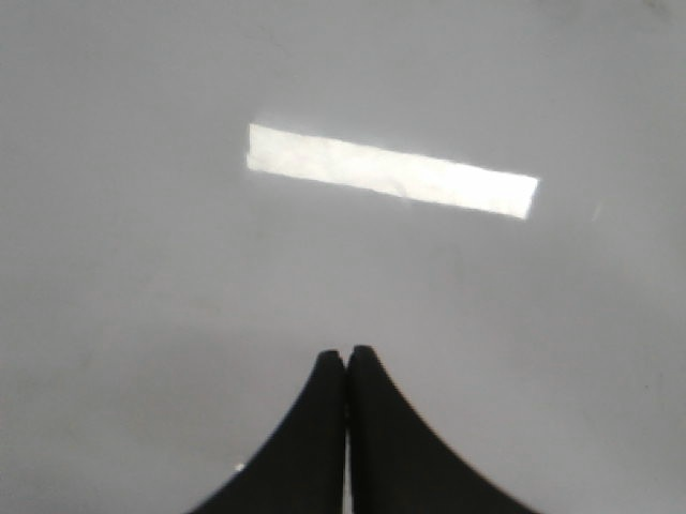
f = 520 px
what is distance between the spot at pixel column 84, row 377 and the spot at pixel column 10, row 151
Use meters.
0.10 m
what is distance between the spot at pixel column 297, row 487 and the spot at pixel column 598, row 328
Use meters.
0.17 m
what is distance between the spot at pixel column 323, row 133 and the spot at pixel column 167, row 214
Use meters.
0.07 m
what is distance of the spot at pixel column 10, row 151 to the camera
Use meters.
0.21 m
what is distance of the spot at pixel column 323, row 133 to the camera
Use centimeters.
22 cm
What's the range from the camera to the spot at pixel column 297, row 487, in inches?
3 in
